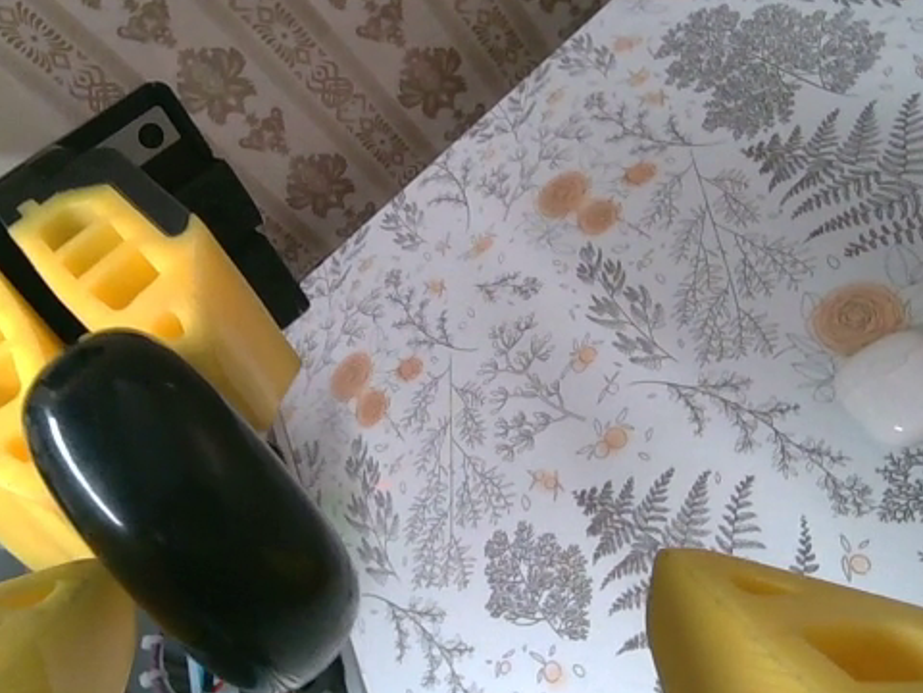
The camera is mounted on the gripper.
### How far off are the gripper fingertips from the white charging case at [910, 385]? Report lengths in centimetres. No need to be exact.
30 centimeters

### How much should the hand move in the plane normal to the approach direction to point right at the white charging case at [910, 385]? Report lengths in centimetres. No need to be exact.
right: 22 centimeters / down: 9 centimeters

